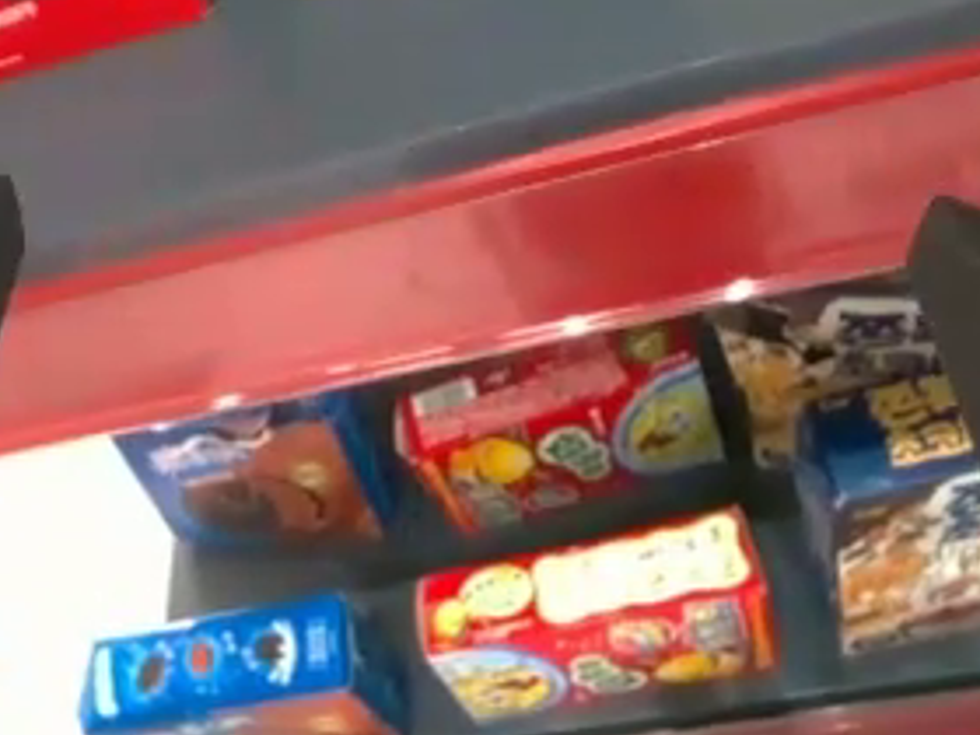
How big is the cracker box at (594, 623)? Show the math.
Actual span ~ 14.5 cm
Edge pixels: (428, 660), (763, 586)
Span in the image = sqrt((763 - 428)**2 + (660 - 586)**2) = 343 px
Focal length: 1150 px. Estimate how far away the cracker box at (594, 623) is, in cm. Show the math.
Depth = focal length * actual span / span in the image = 1150 * 14.5 / 343 = 48.6 cm
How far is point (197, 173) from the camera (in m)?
0.236
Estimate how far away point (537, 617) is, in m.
0.488
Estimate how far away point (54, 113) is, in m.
0.261
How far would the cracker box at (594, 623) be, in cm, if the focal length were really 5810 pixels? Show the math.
Depth = focal length * actual span / span in the image = 5810 * 14.5 / 343 = 245.6 cm
